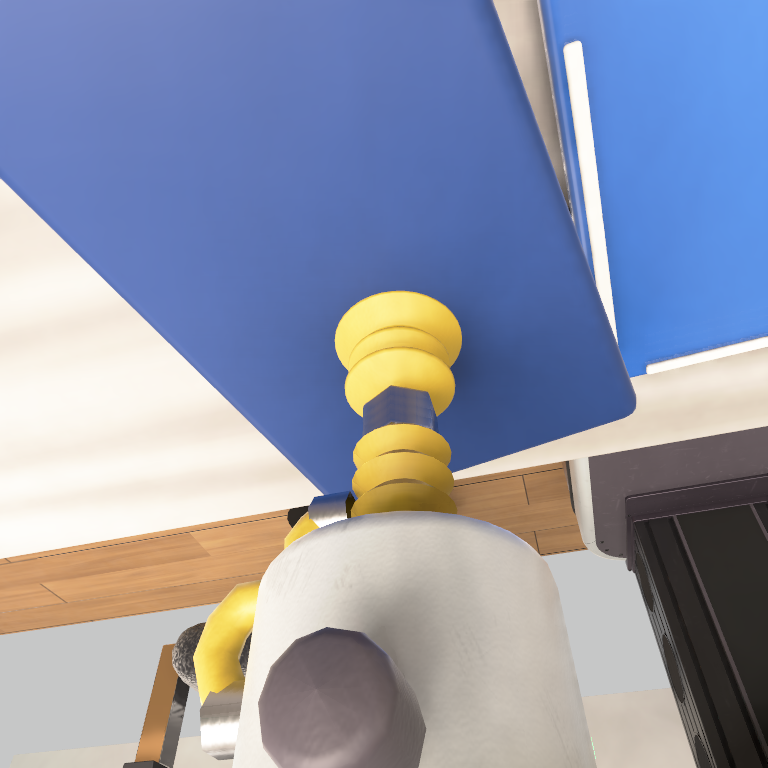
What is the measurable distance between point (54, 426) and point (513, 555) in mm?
223

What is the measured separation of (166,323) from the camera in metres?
0.119

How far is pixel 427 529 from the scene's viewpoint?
0.070 m

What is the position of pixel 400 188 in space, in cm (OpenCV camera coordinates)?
(0.3, -3.1, 10.0)

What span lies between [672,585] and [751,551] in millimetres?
150

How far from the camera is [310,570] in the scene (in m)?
0.070

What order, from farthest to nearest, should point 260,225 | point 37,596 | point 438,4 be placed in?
point 37,596 → point 260,225 → point 438,4

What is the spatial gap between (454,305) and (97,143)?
2.54 inches

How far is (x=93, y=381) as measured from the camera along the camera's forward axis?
0.741 ft

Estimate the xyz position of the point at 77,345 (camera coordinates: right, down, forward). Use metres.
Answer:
(-0.105, -0.013, 0.214)

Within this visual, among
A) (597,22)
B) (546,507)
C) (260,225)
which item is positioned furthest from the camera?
(546,507)

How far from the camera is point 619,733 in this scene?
2.450m

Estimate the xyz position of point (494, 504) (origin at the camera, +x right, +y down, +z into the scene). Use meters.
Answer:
(0.284, 0.310, 1.603)

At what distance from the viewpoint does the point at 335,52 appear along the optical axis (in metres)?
0.086

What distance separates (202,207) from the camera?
0.102 metres

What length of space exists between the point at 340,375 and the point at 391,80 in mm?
59

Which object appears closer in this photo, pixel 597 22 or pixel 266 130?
pixel 266 130

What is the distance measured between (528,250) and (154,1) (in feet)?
0.219

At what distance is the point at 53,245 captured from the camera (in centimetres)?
18.6

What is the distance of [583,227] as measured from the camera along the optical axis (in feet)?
0.567

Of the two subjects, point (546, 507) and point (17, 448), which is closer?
point (17, 448)

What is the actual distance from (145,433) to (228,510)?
0.058 m

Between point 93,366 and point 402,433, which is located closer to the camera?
point 402,433
